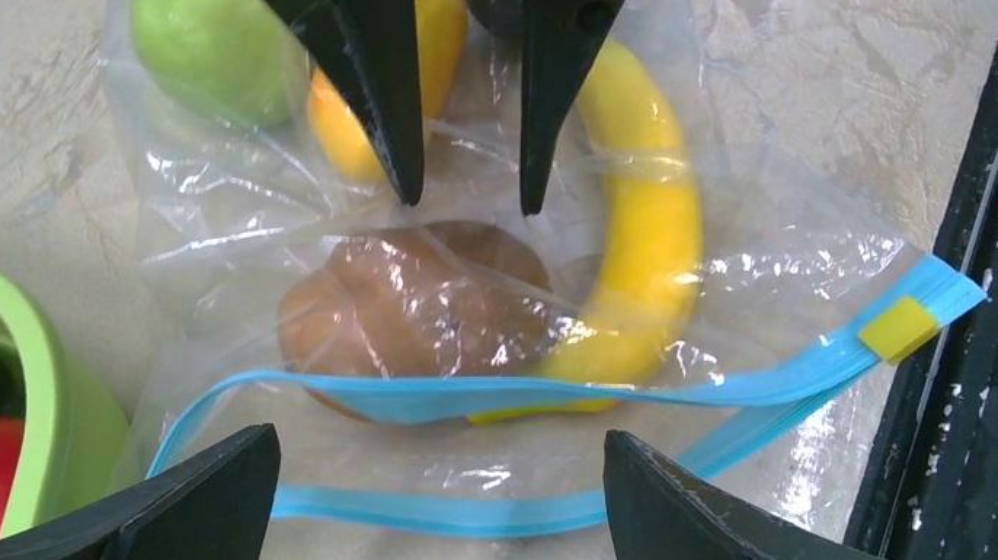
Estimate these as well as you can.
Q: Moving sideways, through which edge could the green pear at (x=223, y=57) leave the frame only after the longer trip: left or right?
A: right
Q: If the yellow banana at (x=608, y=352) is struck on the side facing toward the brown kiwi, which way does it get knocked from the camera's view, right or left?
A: right
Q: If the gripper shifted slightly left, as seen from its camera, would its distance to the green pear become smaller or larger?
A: smaller
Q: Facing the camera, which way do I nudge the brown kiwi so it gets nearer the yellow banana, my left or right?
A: left
